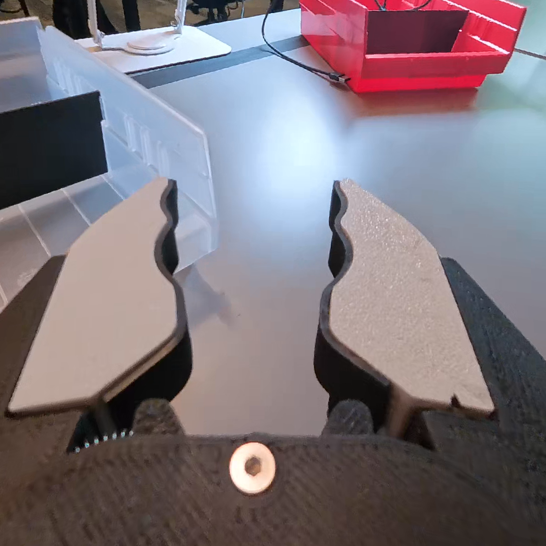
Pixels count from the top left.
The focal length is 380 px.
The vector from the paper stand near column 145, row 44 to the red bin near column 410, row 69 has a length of 389 mm.
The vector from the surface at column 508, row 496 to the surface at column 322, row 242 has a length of 243 mm.
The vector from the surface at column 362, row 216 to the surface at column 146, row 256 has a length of 58 mm.
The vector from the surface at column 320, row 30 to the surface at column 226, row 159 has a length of 334 mm.
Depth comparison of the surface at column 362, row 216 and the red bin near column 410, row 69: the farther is the red bin near column 410, row 69.
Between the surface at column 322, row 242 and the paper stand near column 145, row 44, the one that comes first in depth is the surface at column 322, row 242.
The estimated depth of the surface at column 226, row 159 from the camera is 358 mm.
